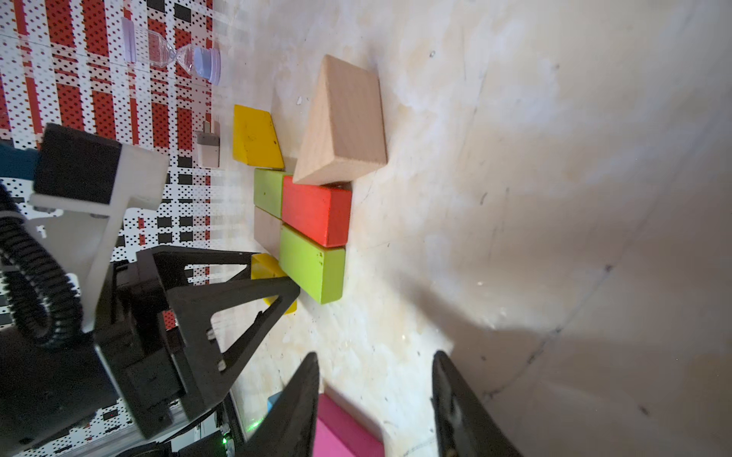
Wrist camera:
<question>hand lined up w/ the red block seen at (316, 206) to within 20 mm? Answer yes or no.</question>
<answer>no</answer>
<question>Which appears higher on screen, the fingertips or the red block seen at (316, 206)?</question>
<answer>the red block seen at (316, 206)</answer>
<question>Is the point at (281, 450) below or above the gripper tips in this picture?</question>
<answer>below</answer>
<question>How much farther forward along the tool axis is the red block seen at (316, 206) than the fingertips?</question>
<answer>6.8 cm</answer>
